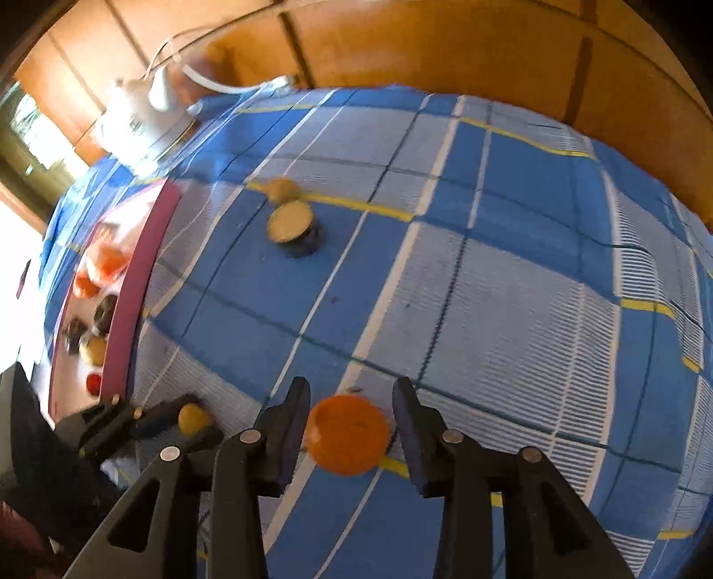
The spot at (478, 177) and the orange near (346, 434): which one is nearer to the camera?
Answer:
The orange near (346, 434)
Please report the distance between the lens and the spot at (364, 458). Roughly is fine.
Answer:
112 mm
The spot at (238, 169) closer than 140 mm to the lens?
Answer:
No
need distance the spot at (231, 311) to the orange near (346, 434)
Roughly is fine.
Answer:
125 mm
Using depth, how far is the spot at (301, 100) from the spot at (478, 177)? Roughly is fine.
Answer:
272 mm
